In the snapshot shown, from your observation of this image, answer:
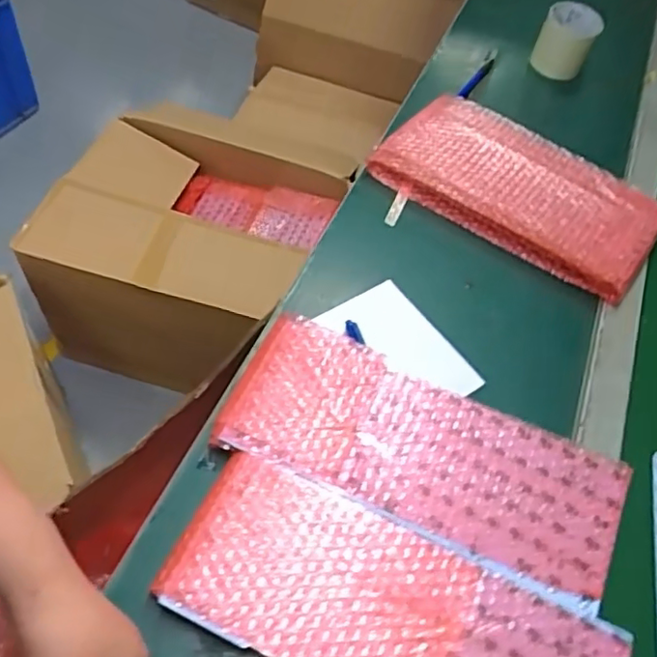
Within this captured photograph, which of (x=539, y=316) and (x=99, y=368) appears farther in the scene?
(x=99, y=368)

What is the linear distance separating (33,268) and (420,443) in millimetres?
910

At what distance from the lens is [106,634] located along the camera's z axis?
358mm

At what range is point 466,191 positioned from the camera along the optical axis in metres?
0.683

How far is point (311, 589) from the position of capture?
1.395 ft

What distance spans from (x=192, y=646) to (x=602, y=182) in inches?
25.24

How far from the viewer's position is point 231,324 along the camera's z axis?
1.073m

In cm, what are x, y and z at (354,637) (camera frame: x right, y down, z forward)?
(1.7, 20.8, 40.9)

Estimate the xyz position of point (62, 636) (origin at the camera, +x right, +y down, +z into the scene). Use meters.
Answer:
(-0.150, 0.173, 0.341)

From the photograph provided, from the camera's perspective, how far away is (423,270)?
68.0 cm

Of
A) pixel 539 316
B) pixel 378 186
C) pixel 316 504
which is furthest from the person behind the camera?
pixel 378 186

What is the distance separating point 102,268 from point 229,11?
1.527 m

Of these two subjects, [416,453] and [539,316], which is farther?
[539,316]

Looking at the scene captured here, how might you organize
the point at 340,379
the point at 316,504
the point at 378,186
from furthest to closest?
1. the point at 378,186
2. the point at 340,379
3. the point at 316,504

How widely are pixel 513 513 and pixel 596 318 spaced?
25.9 cm

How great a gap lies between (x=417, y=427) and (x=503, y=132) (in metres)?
0.426

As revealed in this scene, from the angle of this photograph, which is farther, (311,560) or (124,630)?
(311,560)

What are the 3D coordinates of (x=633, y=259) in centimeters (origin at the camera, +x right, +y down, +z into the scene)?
(32.4, -7.4, 65.2)

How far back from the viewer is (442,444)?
19.37 inches

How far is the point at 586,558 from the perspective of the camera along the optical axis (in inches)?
18.20

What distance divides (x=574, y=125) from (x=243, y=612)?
2.642 feet

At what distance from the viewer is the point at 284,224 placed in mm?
1251

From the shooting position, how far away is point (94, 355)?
1.337m
